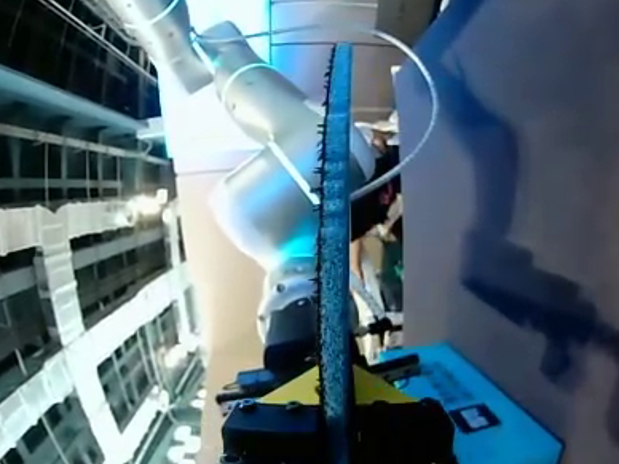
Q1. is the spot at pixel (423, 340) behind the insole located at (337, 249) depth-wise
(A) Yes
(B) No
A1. (A) Yes

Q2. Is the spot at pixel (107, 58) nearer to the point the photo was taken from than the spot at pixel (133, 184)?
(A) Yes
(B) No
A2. (A) Yes

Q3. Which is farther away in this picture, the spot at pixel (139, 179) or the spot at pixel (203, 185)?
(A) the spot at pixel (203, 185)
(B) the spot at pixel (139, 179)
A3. (B) the spot at pixel (139, 179)

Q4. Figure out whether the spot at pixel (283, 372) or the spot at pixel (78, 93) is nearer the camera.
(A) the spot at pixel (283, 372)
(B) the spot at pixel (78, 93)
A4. (A) the spot at pixel (283, 372)

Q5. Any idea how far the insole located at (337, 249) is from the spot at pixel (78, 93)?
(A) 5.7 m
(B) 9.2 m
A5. (A) 5.7 m

